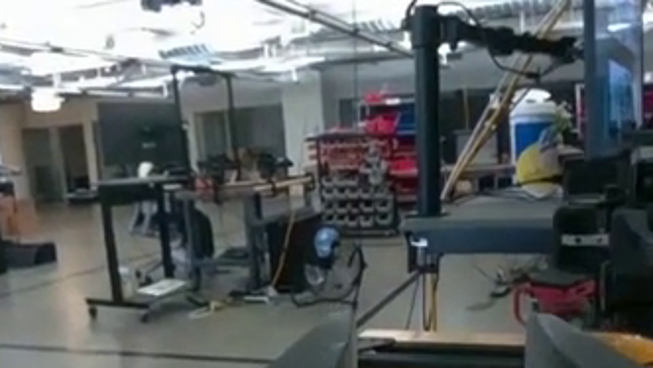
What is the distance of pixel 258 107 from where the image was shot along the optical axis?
16.955 feet

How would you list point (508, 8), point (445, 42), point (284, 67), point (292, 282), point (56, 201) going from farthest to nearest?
1. point (56, 201)
2. point (284, 67)
3. point (508, 8)
4. point (292, 282)
5. point (445, 42)

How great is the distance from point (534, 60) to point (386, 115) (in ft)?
10.876

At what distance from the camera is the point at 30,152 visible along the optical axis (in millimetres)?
5484

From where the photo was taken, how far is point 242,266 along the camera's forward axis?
4295 millimetres

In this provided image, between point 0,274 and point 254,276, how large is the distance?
212.3 cm

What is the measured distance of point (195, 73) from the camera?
501.6cm

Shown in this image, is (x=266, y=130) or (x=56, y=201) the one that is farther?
(x=56, y=201)

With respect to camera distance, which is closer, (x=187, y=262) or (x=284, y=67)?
(x=187, y=262)

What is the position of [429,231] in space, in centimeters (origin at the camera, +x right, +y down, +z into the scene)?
(19.7, 9.0, 119.1)

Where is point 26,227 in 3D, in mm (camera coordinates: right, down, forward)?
(-2437, 365, 5423)

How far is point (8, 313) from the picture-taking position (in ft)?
12.511

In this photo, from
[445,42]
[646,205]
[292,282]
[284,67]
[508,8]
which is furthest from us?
[284,67]

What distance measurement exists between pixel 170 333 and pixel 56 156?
112.74 inches

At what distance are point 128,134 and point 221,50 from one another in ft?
3.354

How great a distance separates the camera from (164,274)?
13.972ft

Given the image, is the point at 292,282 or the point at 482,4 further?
the point at 482,4

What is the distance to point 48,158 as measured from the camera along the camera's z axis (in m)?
5.486

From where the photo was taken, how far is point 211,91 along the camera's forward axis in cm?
508.2

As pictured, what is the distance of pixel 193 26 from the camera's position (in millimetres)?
5086

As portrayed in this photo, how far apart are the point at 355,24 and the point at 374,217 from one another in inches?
61.27

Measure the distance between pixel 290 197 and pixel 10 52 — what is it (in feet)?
8.186

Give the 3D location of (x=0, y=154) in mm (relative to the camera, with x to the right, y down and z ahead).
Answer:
(-2626, -227, 5443)
